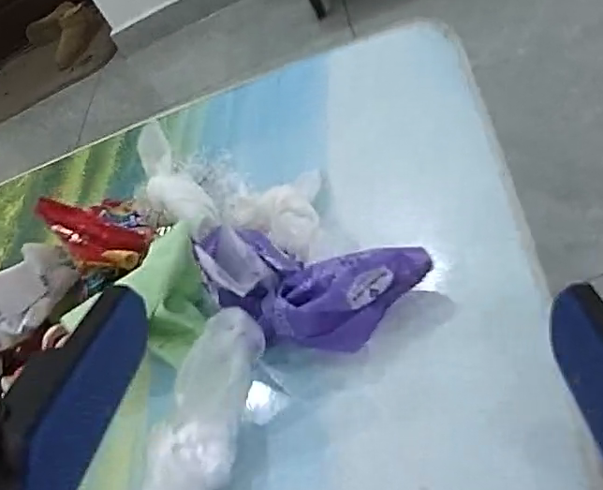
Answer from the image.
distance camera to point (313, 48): 122.6 centimeters.
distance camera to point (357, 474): 20.4 centimeters.
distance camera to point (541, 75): 88.5 centimeters.
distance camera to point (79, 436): 8.9 centimeters.
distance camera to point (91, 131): 144.9 centimeters.
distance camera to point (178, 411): 21.9 centimeters.
